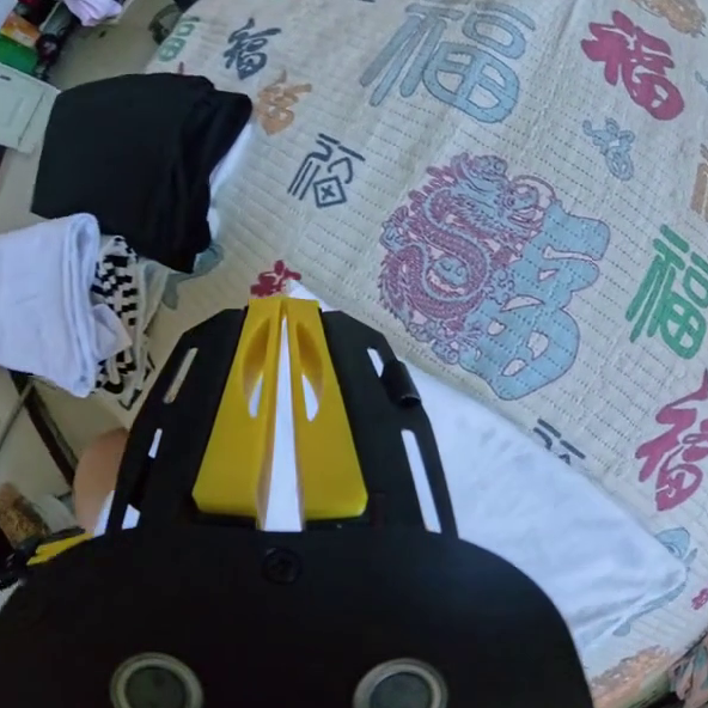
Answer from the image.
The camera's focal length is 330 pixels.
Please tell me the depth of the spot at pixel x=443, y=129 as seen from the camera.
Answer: 0.21 m
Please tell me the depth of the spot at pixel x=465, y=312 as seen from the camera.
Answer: 0.22 m
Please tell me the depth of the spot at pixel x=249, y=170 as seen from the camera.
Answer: 0.24 m
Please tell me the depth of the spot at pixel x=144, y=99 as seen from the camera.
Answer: 0.17 m
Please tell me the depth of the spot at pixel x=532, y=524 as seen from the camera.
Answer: 0.23 m
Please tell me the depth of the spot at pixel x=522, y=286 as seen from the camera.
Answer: 0.21 m
